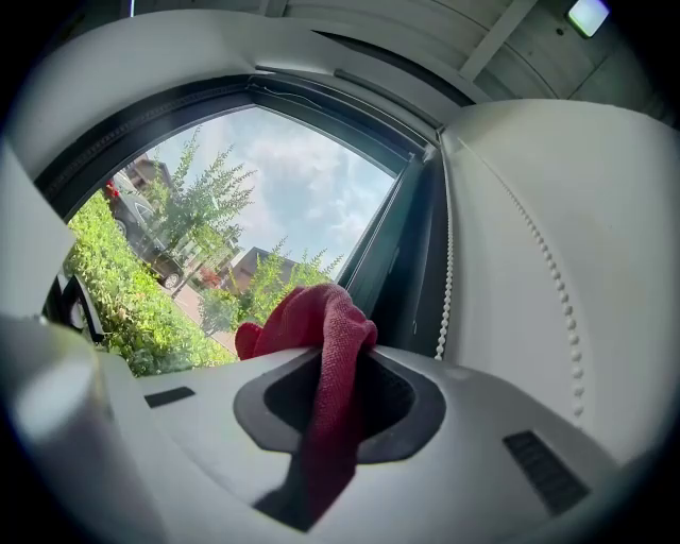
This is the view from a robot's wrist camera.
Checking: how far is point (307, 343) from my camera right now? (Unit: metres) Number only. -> 0.100
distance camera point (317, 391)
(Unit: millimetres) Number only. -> 76
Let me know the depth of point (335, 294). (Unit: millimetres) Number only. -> 110
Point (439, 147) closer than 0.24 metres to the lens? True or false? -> False
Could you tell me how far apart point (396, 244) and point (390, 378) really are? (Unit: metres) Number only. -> 0.146
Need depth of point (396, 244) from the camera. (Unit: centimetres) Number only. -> 18.3
